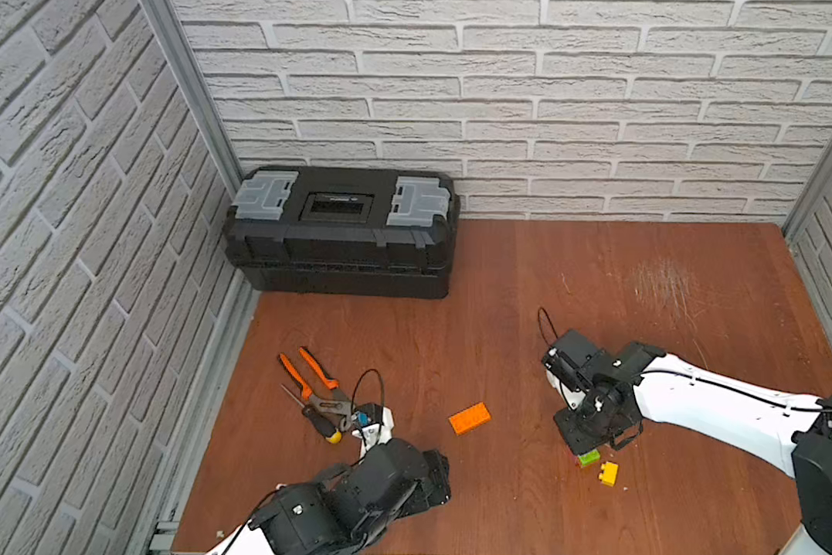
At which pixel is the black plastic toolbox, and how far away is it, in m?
(346, 230), 0.984 m
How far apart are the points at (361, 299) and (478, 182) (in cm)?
34.3
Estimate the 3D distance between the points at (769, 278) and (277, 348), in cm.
98.6
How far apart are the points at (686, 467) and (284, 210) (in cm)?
82.0
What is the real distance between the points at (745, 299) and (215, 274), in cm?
105.4
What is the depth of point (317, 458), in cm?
91.1
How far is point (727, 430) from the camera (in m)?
0.543
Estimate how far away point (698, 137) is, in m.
1.097
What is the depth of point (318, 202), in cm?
102.9
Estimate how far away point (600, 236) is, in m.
1.228
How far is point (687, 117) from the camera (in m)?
1.063
